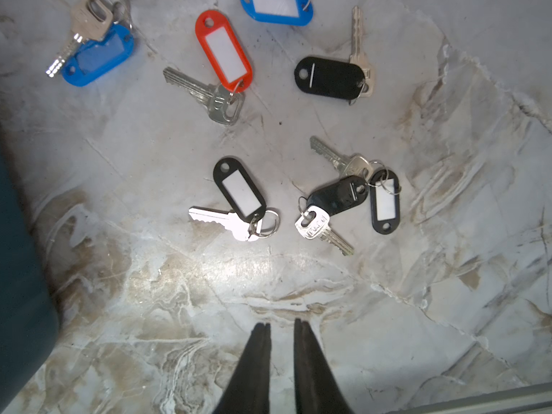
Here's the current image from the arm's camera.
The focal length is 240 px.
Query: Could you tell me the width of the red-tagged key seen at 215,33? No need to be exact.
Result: about 2 centimeters
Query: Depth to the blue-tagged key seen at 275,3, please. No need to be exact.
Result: about 15 centimeters
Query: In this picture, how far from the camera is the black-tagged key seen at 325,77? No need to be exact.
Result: about 16 centimeters
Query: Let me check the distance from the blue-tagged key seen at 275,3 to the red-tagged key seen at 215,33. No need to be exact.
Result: about 4 centimeters
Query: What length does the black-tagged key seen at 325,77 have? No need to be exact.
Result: about 5 centimeters
